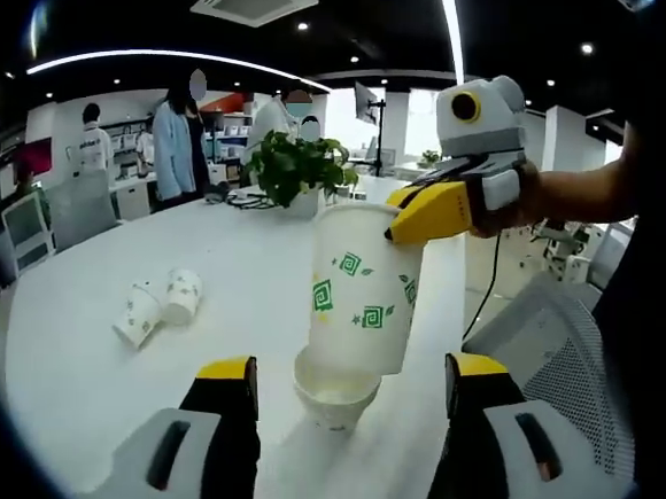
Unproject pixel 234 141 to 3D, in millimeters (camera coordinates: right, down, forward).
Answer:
(-2390, -2552, 5074)

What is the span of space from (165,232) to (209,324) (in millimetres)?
538

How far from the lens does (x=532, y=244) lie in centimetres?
277.6

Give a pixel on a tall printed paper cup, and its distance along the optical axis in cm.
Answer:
[361,290], 11.7 cm

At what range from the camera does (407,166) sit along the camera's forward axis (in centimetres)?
386.8

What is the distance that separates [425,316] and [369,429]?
9.34 inches

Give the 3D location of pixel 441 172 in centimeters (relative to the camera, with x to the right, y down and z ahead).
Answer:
(8.3, -5.9, 16.6)

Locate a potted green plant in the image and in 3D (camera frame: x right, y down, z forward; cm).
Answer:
(296, 170), at (-11.5, -24.6, 72.4)

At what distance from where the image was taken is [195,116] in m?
1.22

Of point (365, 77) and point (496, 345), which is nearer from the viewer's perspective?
point (496, 345)

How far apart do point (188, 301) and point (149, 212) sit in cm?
264.4

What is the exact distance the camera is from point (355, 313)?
0.386 feet

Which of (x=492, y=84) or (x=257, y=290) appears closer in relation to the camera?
(x=492, y=84)

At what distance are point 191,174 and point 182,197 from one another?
0.15 m

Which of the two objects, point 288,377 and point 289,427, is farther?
point 288,377

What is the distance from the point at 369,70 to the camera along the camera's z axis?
4.28 m

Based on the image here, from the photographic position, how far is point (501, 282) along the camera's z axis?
1914mm

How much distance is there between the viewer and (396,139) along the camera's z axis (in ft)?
17.31

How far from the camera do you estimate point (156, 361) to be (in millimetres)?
255

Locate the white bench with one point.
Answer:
(91,369)
